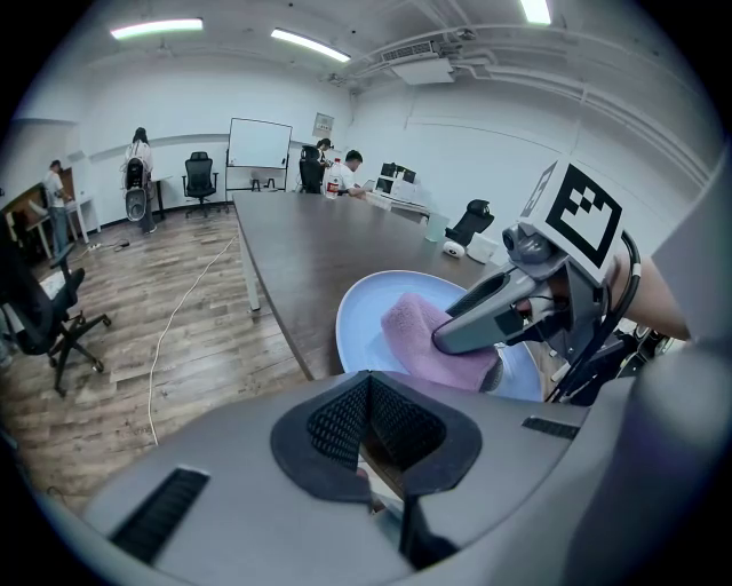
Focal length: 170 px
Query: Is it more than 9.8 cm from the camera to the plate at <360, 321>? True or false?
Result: True.
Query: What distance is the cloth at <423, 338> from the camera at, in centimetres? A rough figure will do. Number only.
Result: 15
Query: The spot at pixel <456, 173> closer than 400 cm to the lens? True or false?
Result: True.
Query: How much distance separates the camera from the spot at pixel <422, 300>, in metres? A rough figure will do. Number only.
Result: 0.17
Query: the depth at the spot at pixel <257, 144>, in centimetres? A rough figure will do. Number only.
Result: 256
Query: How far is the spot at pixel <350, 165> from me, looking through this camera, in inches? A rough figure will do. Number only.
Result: 82
